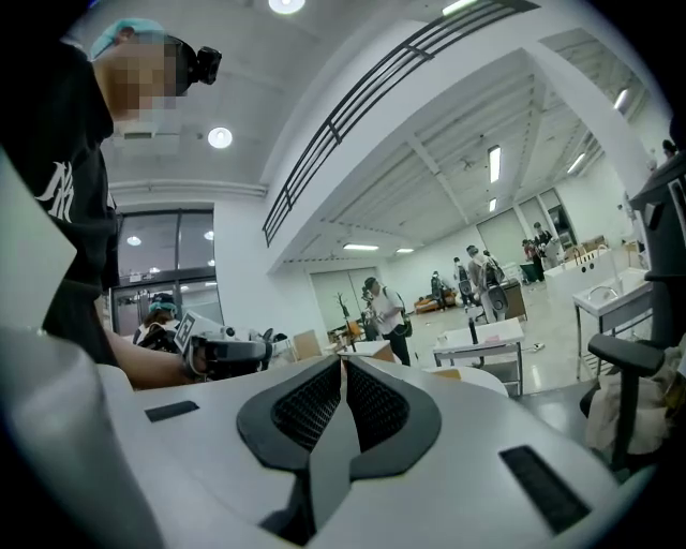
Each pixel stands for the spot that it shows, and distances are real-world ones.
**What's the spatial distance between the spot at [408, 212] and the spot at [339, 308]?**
324 cm

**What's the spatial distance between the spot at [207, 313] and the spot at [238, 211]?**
262 cm

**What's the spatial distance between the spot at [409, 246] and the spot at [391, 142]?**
460 cm

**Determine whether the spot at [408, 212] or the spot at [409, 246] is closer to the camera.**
The spot at [408, 212]

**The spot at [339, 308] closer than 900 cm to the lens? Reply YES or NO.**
YES

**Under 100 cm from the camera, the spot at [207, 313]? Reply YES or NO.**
NO

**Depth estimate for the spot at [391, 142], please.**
121 cm

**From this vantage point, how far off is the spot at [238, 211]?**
363 cm

